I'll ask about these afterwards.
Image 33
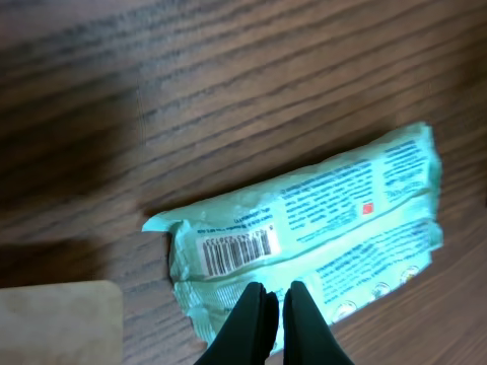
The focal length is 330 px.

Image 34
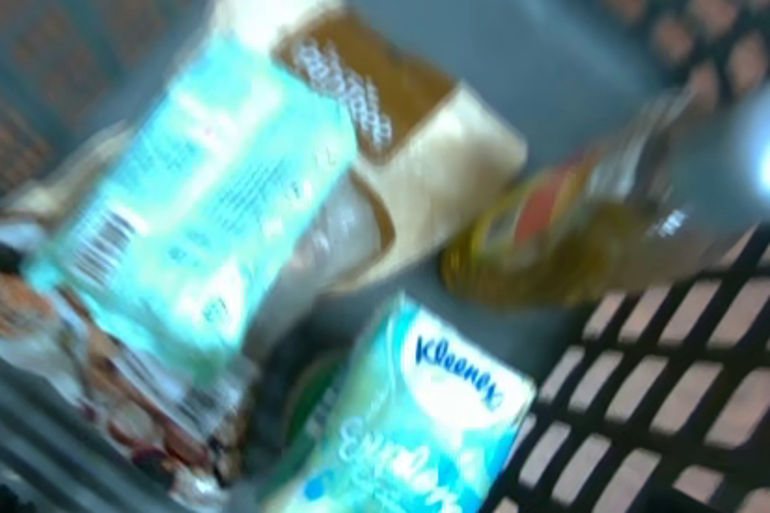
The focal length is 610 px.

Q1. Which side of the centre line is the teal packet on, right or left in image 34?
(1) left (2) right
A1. 1

